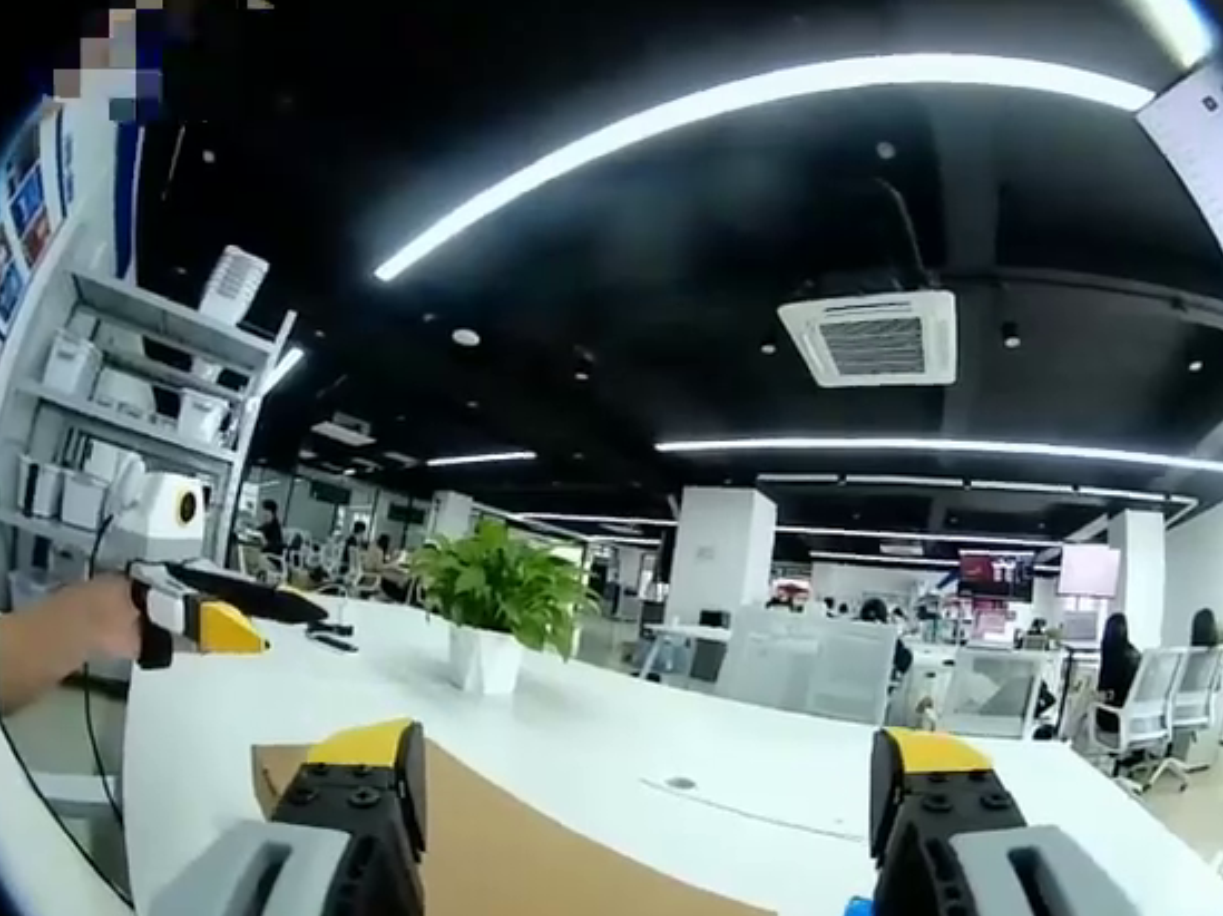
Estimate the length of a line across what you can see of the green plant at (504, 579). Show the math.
Actual span ≈ 17.8 cm
Edges: (480, 628), (523, 542)
Apparent span = √((523 - 480)² + (628 - 542)²) = 96 px
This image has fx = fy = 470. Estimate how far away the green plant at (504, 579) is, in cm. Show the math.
Distance from the camera = focal length · actual span / apparent span = 470 · 17.8 / 96 = 87.1 cm
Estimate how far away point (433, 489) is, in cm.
540.5
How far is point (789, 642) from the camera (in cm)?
115.3
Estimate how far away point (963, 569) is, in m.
2.795
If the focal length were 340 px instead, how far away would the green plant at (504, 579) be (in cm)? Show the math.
Distance from the camera = focal length · actual span / apparent span = 340 · 17.8 / 96 = 63.0 cm
